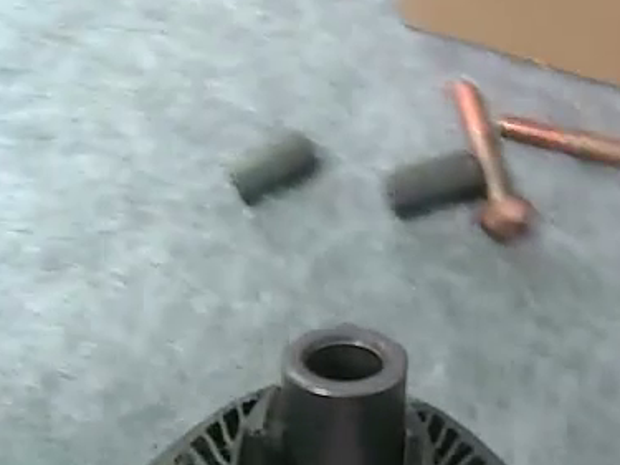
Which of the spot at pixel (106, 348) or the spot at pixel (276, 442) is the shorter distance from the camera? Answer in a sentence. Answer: The spot at pixel (276, 442) is closer.
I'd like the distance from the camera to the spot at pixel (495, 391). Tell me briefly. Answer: 25.1 cm from the camera.
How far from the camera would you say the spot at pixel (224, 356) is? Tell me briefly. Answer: 27.3 cm or so.
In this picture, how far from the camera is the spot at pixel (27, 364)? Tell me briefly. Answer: Estimated at 28.3 cm.
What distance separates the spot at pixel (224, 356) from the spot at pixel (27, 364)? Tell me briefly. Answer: 7.3 cm
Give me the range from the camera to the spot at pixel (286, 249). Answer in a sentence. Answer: I'd say 29.1 cm.
